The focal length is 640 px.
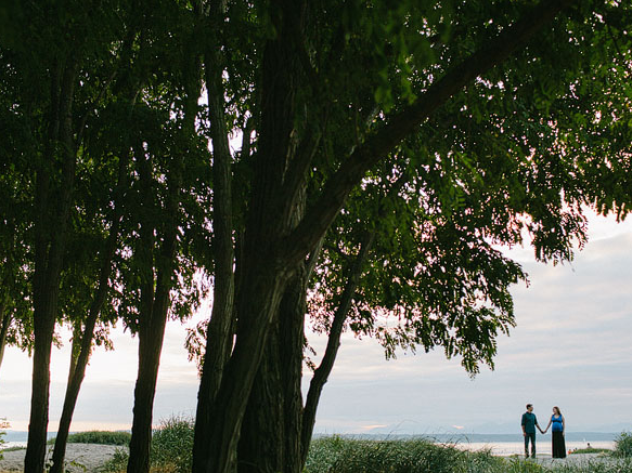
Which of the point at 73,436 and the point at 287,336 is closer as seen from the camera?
the point at 287,336

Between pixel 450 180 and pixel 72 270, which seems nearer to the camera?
pixel 450 180

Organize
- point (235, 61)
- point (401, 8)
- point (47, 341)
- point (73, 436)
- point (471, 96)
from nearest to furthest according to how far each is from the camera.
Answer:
point (401, 8), point (471, 96), point (235, 61), point (47, 341), point (73, 436)

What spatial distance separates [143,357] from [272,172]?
19.7 ft

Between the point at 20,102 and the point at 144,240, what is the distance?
284 cm

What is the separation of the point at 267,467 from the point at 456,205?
2.61 m

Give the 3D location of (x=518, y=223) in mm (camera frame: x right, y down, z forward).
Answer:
(3604, -232, 11223)

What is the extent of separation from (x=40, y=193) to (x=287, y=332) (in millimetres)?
4171

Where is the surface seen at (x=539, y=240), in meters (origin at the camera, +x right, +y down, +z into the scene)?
(3.82, 0.07, 10.80)

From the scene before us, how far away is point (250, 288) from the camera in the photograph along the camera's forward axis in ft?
13.3

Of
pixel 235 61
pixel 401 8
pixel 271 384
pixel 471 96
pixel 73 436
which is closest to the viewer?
pixel 401 8

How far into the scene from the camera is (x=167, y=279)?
8.95 m

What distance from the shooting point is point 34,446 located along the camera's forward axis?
7.69 m

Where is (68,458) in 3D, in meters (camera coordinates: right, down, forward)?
(-6.15, 5.53, 16.16)

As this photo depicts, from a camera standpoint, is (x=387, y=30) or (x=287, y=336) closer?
(x=387, y=30)

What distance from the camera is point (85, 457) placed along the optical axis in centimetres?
1657

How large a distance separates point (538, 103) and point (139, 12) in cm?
360

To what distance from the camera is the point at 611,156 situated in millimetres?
6639

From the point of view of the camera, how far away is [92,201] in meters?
9.31

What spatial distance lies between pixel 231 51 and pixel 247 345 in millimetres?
3494

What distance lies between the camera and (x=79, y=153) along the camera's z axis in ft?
37.6

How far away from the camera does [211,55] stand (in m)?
6.03

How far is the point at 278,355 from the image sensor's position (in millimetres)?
5478
